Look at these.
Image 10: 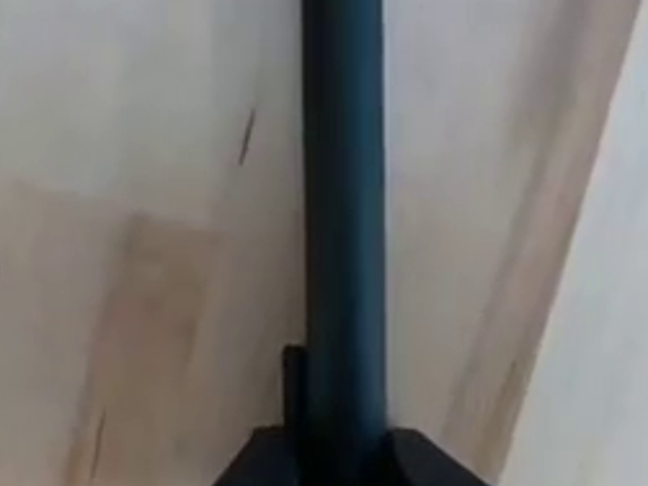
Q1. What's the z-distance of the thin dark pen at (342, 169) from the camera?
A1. 8.4 cm

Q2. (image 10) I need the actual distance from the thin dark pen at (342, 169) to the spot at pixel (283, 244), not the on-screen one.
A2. 0.9 cm

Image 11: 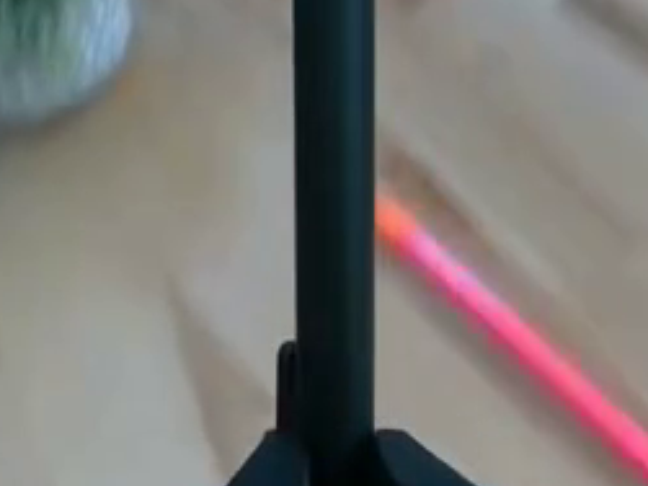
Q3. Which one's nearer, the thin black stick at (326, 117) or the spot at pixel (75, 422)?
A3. the thin black stick at (326, 117)

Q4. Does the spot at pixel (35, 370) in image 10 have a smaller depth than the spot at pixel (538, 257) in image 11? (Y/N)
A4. Y

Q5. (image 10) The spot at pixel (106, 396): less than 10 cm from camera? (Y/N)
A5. Y

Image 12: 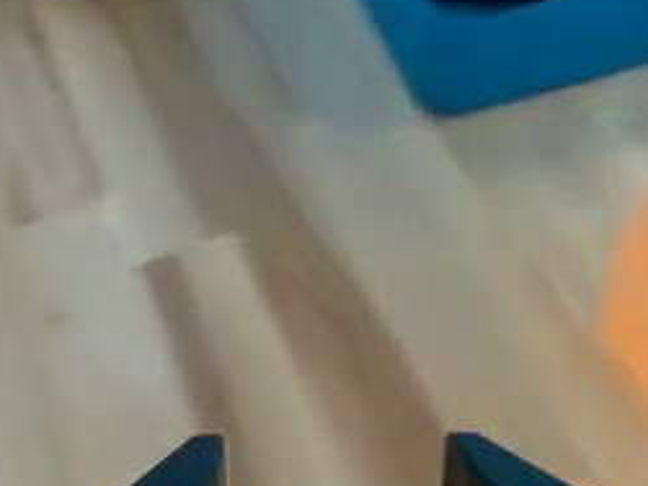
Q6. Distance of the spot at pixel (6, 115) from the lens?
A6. 40.5 cm

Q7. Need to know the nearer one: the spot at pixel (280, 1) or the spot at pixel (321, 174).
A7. the spot at pixel (321, 174)

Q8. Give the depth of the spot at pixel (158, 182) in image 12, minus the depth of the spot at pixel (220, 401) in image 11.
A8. 9.9 cm

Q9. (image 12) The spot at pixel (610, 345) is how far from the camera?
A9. 34.7 cm

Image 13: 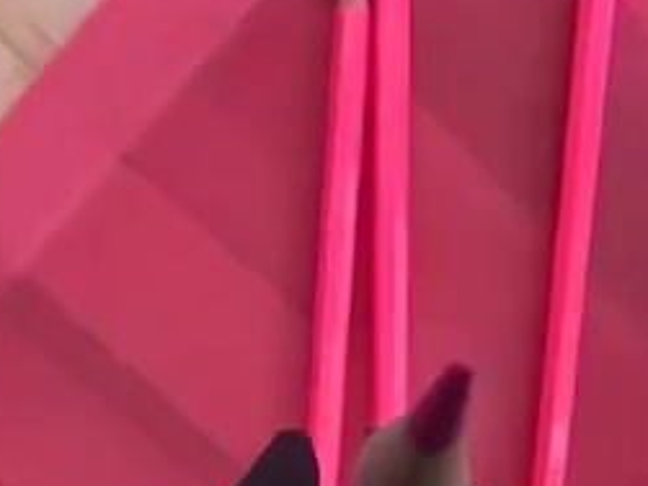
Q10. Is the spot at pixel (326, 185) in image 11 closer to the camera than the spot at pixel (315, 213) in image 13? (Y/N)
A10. Y

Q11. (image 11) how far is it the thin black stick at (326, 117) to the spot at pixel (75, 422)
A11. 23.9 cm

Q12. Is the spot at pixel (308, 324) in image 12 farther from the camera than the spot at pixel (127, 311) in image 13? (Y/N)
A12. Y

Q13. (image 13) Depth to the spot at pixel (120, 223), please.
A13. 18.9 cm

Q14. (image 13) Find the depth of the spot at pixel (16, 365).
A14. 19.3 cm

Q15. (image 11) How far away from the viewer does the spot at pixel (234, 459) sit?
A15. 27.2 cm

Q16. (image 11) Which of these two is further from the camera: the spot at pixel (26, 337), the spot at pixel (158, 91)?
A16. the spot at pixel (158, 91)

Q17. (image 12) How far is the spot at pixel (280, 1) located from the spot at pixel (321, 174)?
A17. 11.5 cm

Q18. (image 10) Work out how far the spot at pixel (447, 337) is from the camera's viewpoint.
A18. 8.7 cm

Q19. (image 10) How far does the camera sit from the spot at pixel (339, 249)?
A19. 8.4 cm

